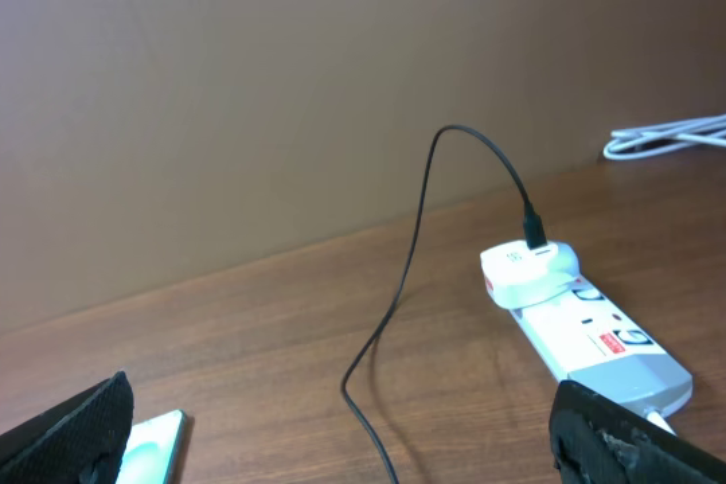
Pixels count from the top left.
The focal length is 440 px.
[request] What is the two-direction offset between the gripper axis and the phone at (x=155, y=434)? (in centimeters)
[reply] left: 16.2 centimeters and down: 23.6 centimeters
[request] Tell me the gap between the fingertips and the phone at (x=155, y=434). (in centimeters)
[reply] ~34.8 centimeters
